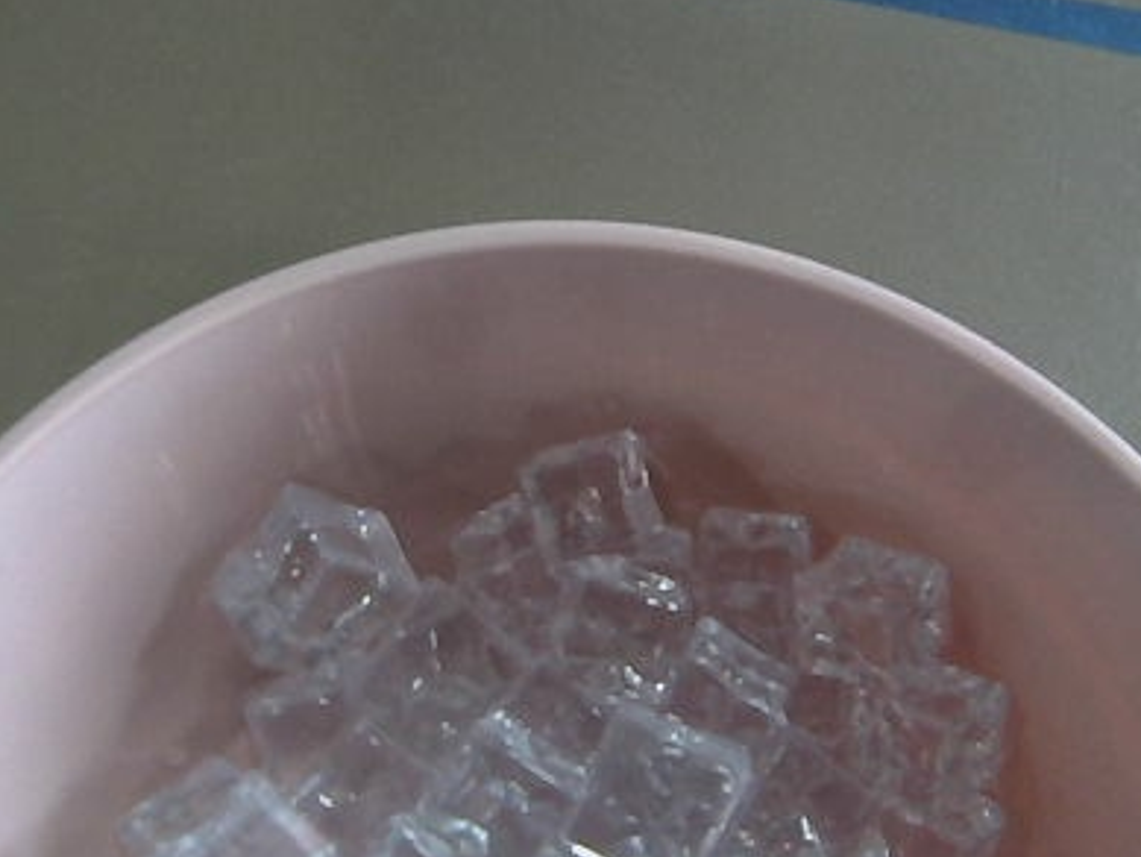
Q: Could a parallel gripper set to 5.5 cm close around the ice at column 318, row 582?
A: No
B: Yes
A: B
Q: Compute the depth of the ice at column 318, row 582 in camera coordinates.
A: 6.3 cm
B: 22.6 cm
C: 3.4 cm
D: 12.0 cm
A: B
